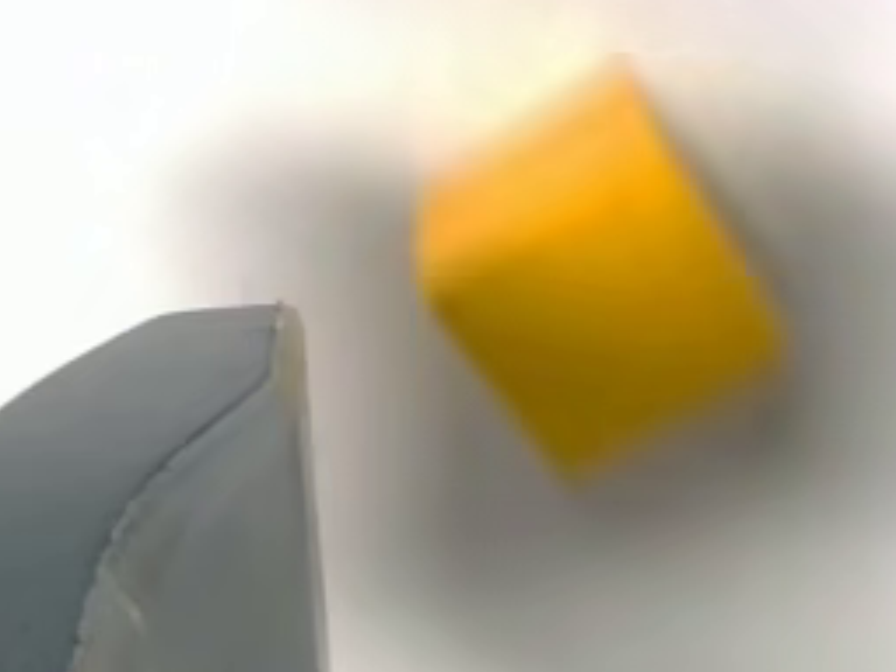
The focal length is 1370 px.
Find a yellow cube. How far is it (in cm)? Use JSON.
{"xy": [600, 274], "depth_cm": 19.5}
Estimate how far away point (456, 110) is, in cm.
22.3
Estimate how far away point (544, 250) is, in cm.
19.4
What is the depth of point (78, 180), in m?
0.235
